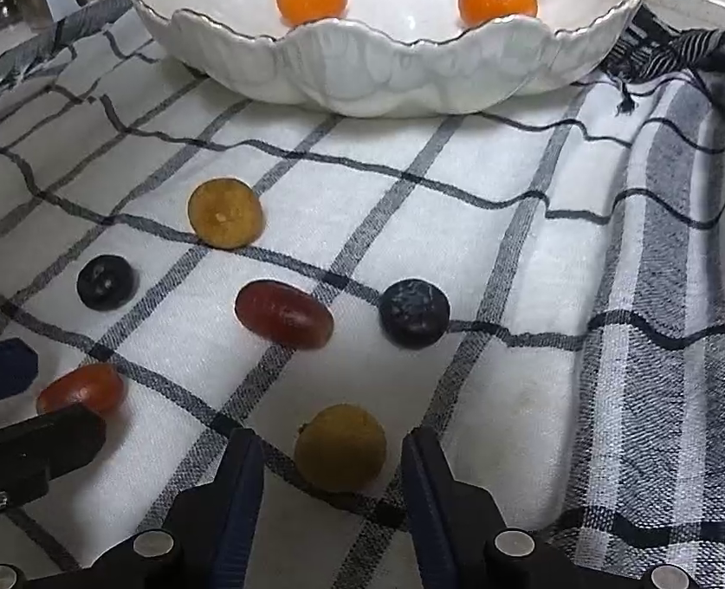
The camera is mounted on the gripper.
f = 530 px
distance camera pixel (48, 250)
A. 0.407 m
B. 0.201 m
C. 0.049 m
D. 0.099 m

B. 0.201 m

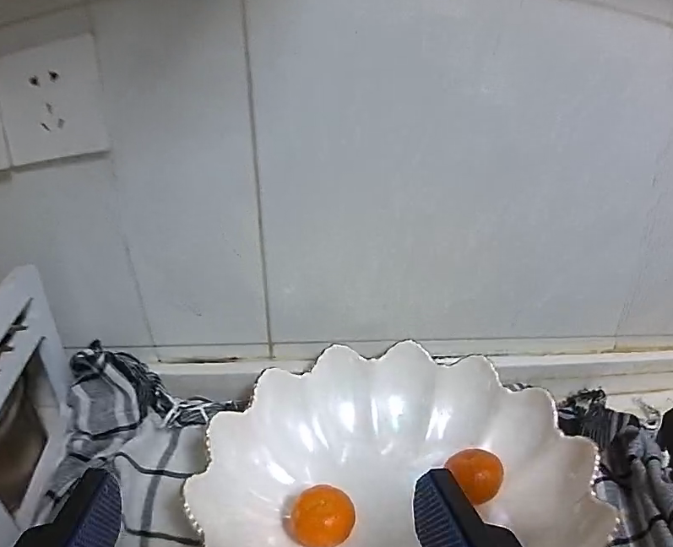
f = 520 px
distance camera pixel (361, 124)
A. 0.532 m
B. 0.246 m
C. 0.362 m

C. 0.362 m

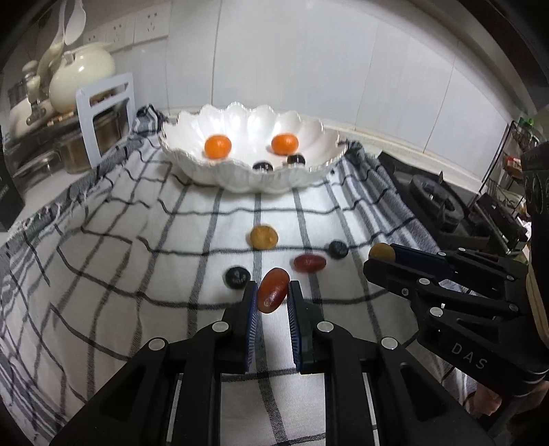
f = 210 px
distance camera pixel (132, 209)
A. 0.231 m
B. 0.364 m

A. 0.231 m

